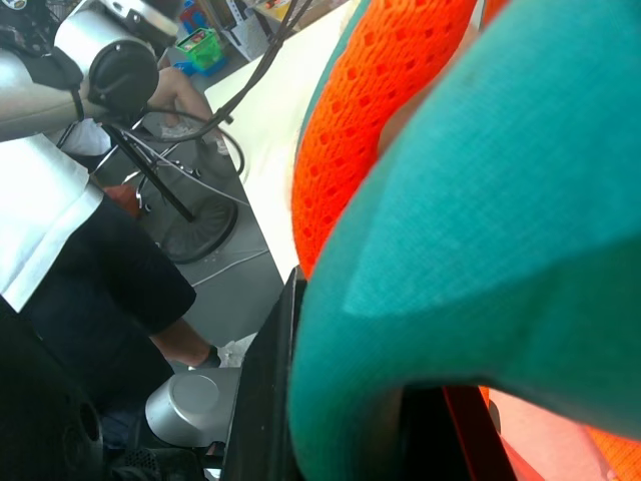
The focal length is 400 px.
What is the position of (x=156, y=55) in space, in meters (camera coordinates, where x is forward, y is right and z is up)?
(0.350, -0.141, 0.165)

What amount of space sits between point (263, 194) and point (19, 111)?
237 millimetres

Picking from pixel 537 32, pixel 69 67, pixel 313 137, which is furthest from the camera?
pixel 69 67

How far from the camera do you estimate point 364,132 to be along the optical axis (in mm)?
64

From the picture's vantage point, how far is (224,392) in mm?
428

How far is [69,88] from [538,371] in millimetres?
380

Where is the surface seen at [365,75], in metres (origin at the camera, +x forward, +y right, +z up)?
(0.061, 0.008, 0.026)

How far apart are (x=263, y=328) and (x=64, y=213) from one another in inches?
24.31

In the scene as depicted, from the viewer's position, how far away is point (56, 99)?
314 millimetres

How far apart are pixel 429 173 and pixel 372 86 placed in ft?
0.071

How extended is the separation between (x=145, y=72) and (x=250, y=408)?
0.359m

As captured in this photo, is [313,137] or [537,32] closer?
[537,32]

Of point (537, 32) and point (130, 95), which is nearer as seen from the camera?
point (537, 32)

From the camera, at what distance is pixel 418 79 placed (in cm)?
6.2

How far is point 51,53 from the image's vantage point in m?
0.313

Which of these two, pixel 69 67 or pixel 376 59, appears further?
pixel 69 67

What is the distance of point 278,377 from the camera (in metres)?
0.063

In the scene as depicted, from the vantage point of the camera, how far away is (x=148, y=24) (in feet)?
1.091

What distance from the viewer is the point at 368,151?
6.5cm

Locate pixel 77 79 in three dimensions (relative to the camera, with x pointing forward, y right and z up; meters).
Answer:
(0.321, -0.195, 0.132)

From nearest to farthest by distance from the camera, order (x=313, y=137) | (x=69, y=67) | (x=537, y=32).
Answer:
(x=537, y=32)
(x=313, y=137)
(x=69, y=67)

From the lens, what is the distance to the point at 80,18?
31.2 cm
